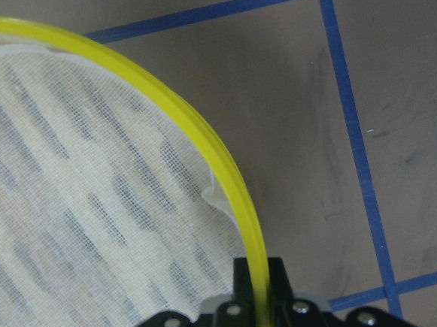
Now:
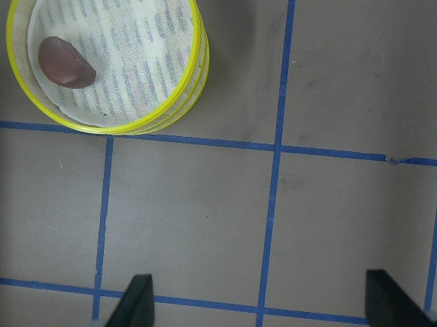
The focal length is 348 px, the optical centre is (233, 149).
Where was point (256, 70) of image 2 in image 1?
[309, 167]
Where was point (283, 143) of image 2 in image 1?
[397, 280]
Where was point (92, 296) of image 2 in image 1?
out of view
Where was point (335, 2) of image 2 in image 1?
[408, 2]
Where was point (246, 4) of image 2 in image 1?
[251, 56]
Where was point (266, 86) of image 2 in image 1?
[336, 190]
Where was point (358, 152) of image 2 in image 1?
out of view
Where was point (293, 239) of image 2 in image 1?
out of view
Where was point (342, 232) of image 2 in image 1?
out of view
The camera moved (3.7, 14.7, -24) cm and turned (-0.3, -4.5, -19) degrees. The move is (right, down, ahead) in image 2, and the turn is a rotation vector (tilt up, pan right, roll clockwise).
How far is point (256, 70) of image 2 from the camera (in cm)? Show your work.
In image 1: (309, 167)
Lens distortion: small
Without the rotation = (309, 167) rotated by (0.3, 4.5, 19) degrees = (328, 194)
Disparity in y = 194 - 70 = 124 px
Pixels from centre = 194 - 149 = 45 px
Depth = (focal length * move down - pixels from centre * move ahead) / disparity = (348 * 14.7 - 45 * (-24)) / 124 = (5115.6 - (-1080)) / 124 = 6195.6 / 124 = 50.0 cm
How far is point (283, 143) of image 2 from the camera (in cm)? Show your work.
In image 1: (397, 280)
Lens distortion: small
Without the rotation = (397, 280) rotated by (0.3, 4.5, 19) degrees = (377, 335)
Disparity in y = 335 - 143 = 192 px
Pixels from centre = 335 - 149 = 186 px
Depth = (focal length * move down - pixels from centre * move ahead) / disparity = (348 * 14.7 - 186 * (-24)) / 192 = (5115.6 - (-4464)) / 192 = 9579.6 / 192 = 49.9 cm
